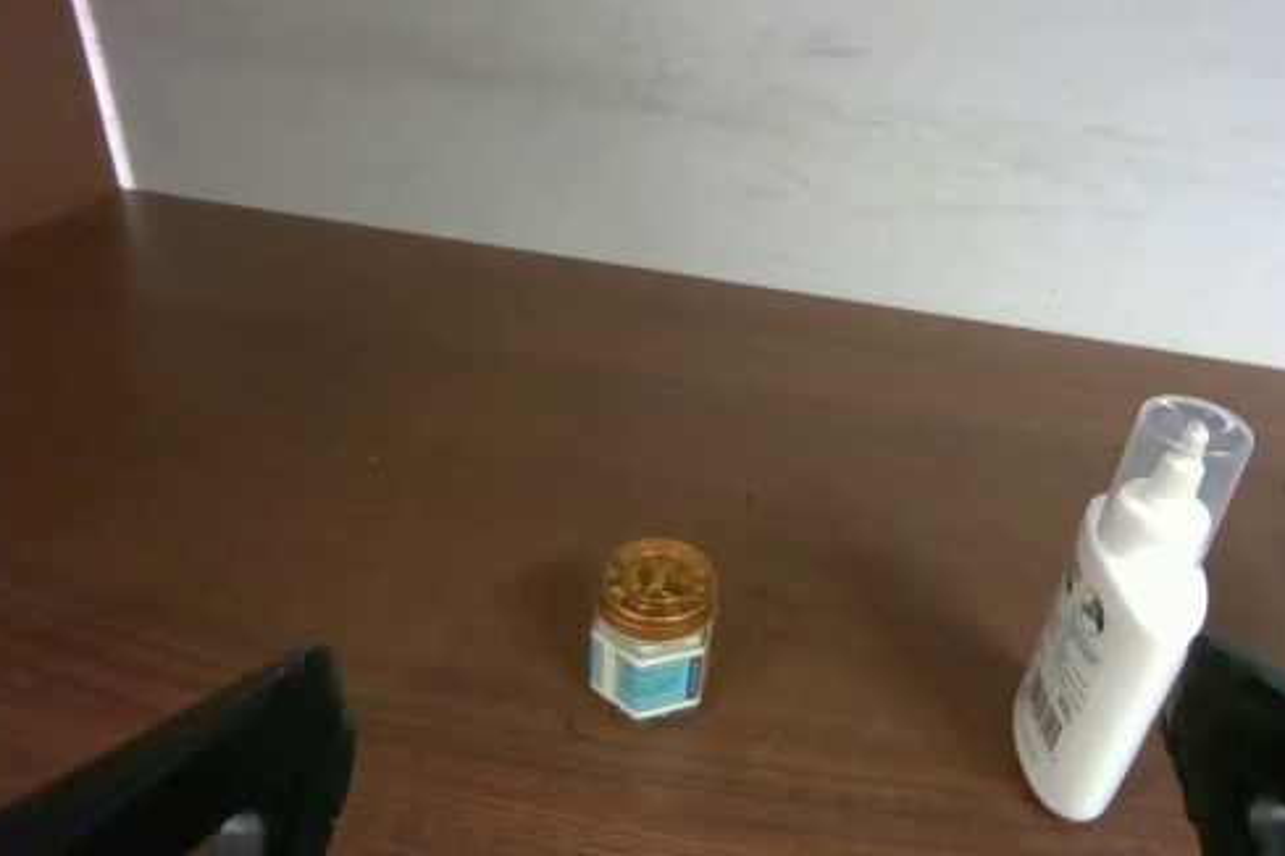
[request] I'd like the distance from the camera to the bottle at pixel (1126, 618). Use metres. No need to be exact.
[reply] 0.23 m
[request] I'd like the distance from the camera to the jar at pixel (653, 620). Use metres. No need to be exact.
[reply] 0.27 m
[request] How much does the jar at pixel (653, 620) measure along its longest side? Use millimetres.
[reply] 60 mm
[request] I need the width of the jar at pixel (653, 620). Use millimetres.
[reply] 37 mm
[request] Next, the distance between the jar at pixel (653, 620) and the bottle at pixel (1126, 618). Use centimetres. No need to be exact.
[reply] 14 cm
